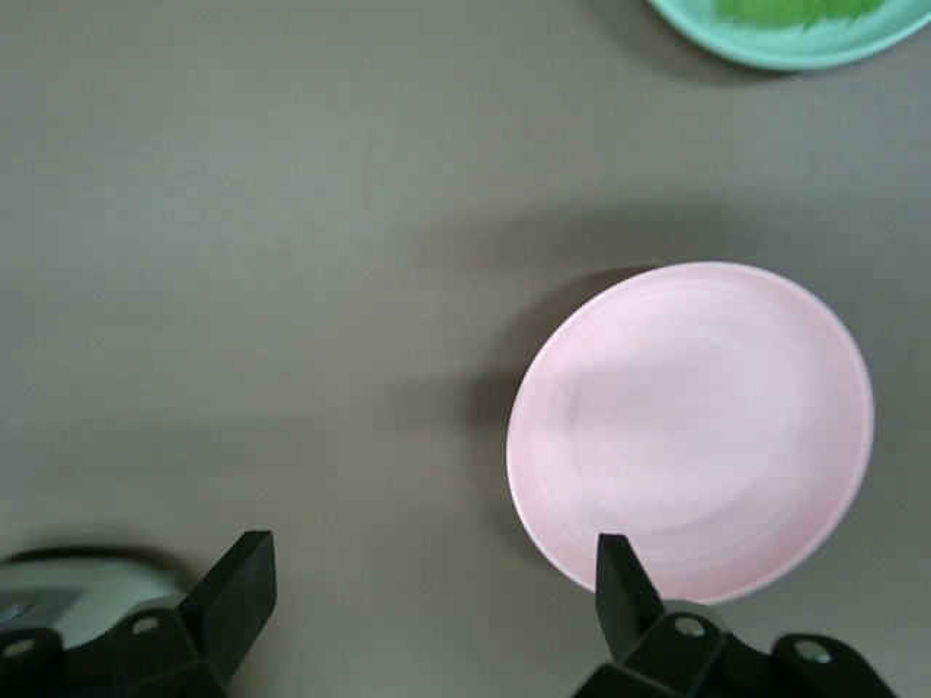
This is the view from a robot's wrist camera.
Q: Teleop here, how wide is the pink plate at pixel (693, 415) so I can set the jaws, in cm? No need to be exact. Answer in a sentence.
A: The pink plate at pixel (693, 415) has a width of 20 centimeters.
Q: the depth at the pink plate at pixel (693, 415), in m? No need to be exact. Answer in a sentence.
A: The pink plate at pixel (693, 415) has a depth from the camera of 0.33 meters.
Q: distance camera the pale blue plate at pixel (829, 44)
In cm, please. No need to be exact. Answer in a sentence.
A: The pale blue plate at pixel (829, 44) lies at roughly 27 centimeters from the camera.
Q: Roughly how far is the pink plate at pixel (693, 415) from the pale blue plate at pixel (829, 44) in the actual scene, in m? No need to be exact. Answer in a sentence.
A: The 3D distance between the pink plate at pixel (693, 415) and the pale blue plate at pixel (829, 44) comes to 0.20 meters.
